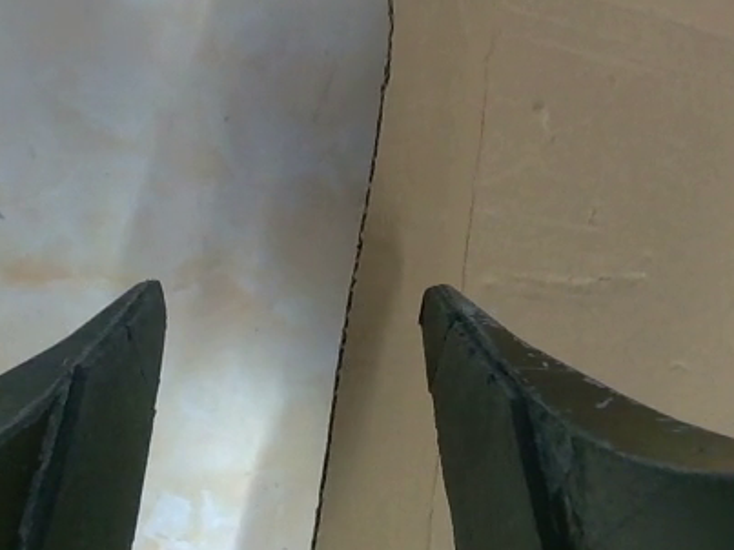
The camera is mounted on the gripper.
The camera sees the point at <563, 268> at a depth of 9.2 in.
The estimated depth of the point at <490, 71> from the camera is 8.2 in.
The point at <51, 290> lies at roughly 7.5 in from the camera.
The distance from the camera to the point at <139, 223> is 7.6 in.
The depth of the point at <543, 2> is 8.2 in.
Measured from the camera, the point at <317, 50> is 7.6 in away.
